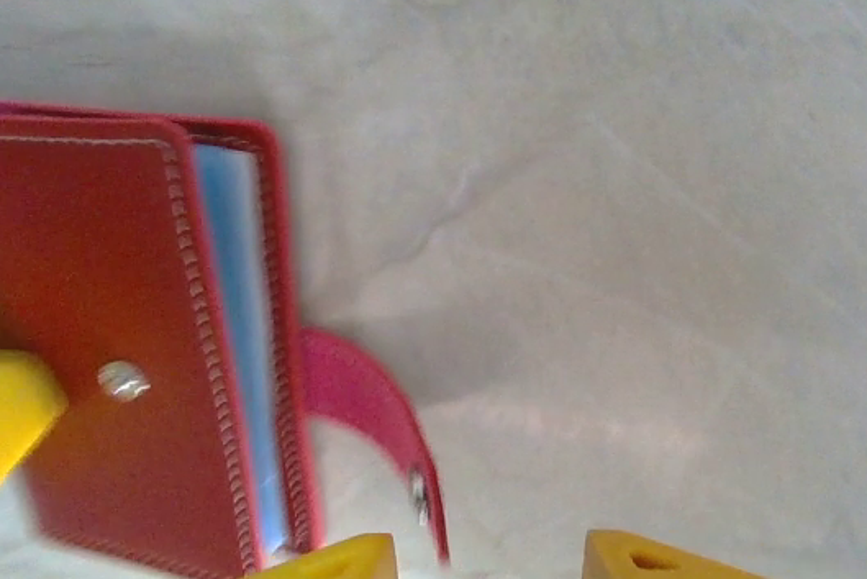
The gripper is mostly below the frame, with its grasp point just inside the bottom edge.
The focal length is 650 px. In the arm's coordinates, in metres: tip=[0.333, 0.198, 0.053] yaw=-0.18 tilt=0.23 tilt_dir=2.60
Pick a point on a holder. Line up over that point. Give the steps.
Holder: pixel (108, 323)
Going straight down, the gripper lands at: (531, 419)
Offset right in the image ≈ -0.079 m
Offset up in the image ≈ 0.023 m
Image right, in the arm's axes = (cos(yaw), sin(yaw)) = (cos(-0.18), sin(-0.18)) = (0.984, -0.179)
Image up, in the arm's axes = (-sin(yaw), cos(yaw)) = (0.179, 0.984)
Move = offset right × image right + offset up × image up = -0.079 × (0.984, -0.179) + 0.023 × (0.179, 0.984) = (-0.074, 0.037) m
New position = tip + move = (0.333, 0.198) + (-0.074, 0.037) = (0.259, 0.235) m
Length of the move = √((-0.074)² + 0.037²) = 0.083 m
Lined up before the move (within 0.02 m)? 0.083 ≥ 0.02, so no
